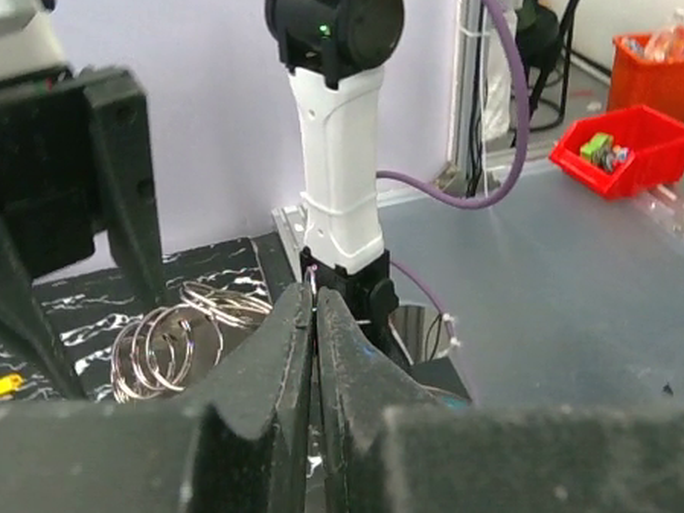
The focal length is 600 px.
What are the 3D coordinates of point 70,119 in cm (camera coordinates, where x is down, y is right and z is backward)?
(-5.3, -10.5, -22.4)

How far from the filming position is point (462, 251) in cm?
81.1

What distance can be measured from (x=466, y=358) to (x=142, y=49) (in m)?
0.520

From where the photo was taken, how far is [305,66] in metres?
0.456

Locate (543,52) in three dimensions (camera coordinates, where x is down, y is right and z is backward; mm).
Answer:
(-573, 564, -1658)

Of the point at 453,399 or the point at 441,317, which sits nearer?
the point at 453,399

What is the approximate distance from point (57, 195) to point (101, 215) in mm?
26

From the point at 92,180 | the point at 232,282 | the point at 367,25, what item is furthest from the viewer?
the point at 232,282

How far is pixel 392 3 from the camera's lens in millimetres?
423

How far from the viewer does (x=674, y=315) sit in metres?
0.702

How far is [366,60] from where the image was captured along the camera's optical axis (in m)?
0.431

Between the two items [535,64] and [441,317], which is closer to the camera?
[441,317]

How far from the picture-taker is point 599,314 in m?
0.709

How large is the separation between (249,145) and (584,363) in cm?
49.8

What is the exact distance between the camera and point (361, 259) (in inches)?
22.06

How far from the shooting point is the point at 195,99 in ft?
2.457

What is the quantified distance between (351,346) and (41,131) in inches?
6.98

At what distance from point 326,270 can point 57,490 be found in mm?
542

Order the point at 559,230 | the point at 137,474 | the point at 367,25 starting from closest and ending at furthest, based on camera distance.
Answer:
the point at 137,474, the point at 367,25, the point at 559,230

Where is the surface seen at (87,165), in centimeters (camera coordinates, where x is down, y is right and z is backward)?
(-3.8, -10.6, -24.4)

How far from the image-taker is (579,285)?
2.453 feet

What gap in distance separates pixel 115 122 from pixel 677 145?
85.8 centimetres

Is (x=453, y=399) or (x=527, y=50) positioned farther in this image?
(x=527, y=50)
